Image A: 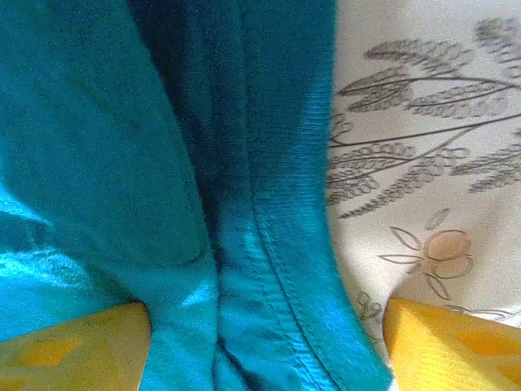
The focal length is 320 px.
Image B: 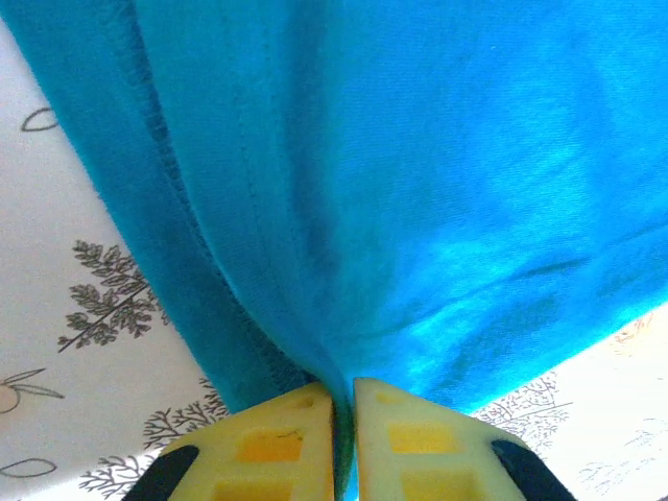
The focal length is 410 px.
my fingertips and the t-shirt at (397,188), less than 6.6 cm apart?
yes
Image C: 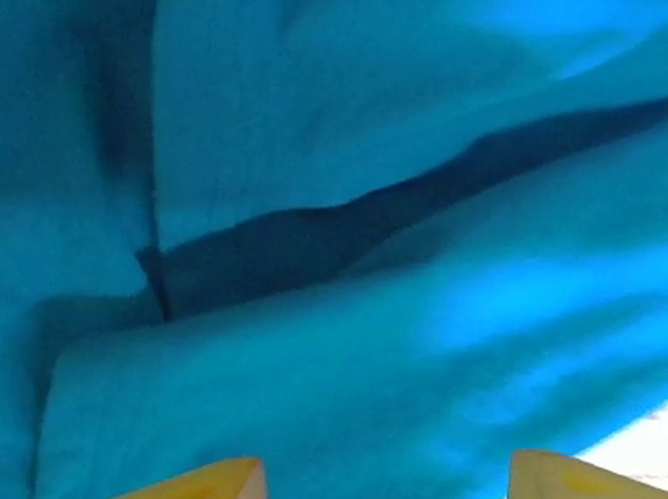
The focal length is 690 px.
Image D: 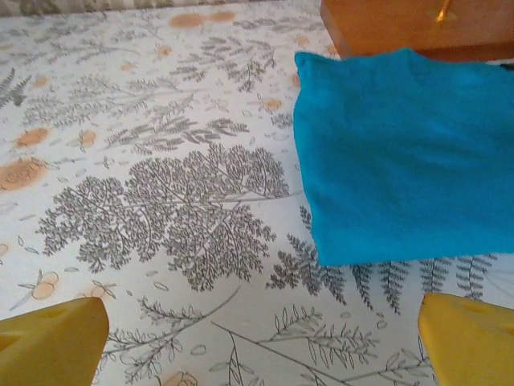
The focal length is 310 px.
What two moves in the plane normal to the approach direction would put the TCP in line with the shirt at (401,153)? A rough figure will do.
The move is 8 cm to the right and 2 cm up.
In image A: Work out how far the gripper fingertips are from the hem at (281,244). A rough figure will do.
roughly 3 cm
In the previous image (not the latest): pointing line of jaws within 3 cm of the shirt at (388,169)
yes
